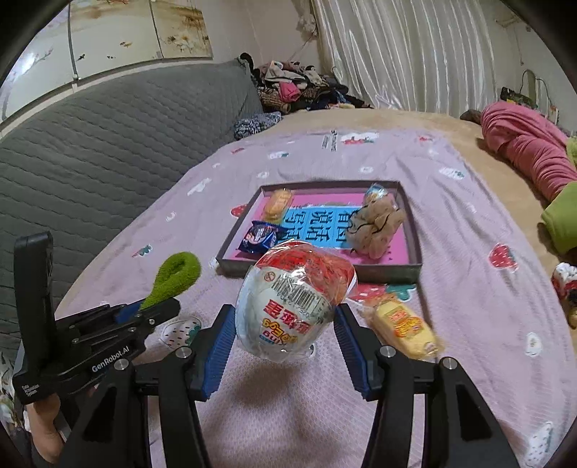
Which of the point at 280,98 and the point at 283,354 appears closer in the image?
the point at 283,354

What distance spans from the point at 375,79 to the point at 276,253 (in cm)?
254.4

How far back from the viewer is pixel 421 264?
243mm

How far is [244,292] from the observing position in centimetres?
11.4

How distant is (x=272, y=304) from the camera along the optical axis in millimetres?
100

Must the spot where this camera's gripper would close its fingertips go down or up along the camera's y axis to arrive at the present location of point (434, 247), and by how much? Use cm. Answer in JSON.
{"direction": "up", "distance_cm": 4.3}

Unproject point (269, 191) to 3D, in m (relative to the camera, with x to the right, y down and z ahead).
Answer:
(-0.038, -0.136, 0.484)

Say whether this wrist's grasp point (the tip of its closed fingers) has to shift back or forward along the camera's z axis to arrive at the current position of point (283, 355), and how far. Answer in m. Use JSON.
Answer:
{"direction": "back", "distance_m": 0.025}

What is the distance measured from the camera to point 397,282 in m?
0.268

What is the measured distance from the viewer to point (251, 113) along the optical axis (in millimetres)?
1329

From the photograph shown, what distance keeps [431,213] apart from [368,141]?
43.1 cm

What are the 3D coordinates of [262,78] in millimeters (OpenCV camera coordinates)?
(-211, -1523, 1497)

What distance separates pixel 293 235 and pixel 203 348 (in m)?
0.312

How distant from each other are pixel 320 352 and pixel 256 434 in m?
0.111

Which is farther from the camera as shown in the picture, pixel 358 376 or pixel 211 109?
pixel 211 109

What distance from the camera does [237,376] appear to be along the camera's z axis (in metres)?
0.212

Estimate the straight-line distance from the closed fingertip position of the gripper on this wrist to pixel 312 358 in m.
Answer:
0.117

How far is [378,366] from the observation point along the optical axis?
0.066 meters

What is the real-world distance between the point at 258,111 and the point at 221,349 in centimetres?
172.2

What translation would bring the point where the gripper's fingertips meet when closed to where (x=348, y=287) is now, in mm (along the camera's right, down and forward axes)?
(33, -17, -12)

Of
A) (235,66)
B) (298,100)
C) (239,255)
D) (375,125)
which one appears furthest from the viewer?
(298,100)

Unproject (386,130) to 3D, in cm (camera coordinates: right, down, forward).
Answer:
(41.3, -50.7, 75.4)

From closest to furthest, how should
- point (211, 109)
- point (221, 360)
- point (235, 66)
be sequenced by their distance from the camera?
point (221, 360) < point (211, 109) < point (235, 66)

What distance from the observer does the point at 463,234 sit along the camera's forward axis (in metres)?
0.287

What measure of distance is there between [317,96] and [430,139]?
126.1 cm

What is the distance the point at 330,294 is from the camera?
10.5cm
